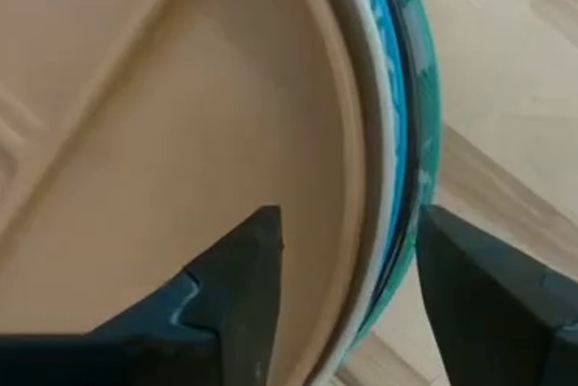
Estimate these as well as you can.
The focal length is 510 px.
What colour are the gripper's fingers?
The gripper's fingers are black.
Tell me which way, left or right, the TCP should go for the brown wooden divided plate @ (x=55, y=97).
left
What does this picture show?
Two dark gripper fingers are on either side of the rims of a stack of round plates resting on a wood-patterned surface.
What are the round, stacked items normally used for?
Serving and eating food.
